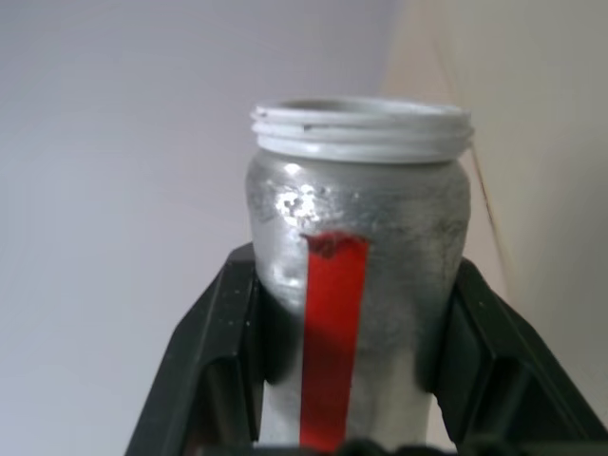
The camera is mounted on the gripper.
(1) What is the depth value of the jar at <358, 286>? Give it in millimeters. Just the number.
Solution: 61
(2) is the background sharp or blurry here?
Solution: soft and blurry
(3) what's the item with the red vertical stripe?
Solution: a silvery jar with a white threaded rim
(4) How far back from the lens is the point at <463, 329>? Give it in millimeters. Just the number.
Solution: 66
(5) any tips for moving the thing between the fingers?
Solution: Keep it upright and grip it firmly around the sides without crushing it.
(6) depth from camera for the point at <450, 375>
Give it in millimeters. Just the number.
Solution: 71
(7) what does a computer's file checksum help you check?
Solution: It helps you check that a file hasn't been corrupted or changed.
